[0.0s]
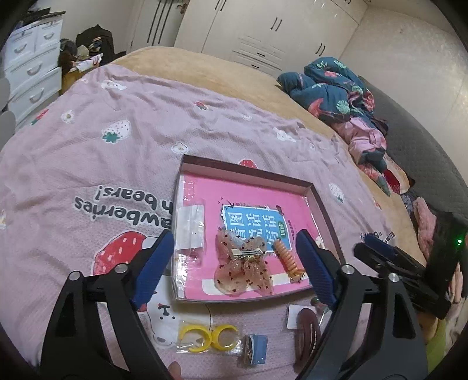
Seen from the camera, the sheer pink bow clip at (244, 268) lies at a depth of twenty-one centimetres.
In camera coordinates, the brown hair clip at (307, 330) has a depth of eighteen centimetres.
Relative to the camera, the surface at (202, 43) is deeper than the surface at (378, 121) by fifty-eight centimetres.
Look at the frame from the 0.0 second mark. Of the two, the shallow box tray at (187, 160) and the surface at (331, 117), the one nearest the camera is the shallow box tray at (187, 160).
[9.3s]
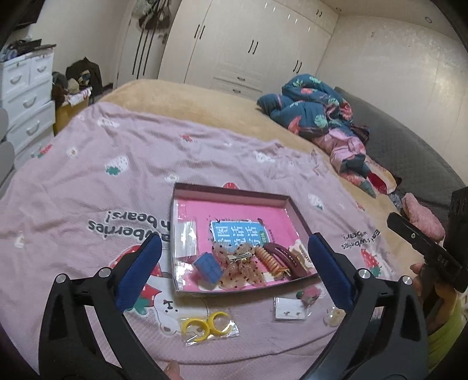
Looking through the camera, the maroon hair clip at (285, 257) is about thirty-two centimetres away.
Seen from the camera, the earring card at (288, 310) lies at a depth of twenty-five centimetres.
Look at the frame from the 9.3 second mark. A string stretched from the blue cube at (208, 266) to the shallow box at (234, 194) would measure twenty-one centimetres.
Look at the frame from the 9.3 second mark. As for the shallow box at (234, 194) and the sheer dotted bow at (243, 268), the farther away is the shallow box.
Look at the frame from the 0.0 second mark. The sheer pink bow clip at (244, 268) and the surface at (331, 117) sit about one hundred sixteen centimetres from each other.
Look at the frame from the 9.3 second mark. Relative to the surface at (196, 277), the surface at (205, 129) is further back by forty centimetres.
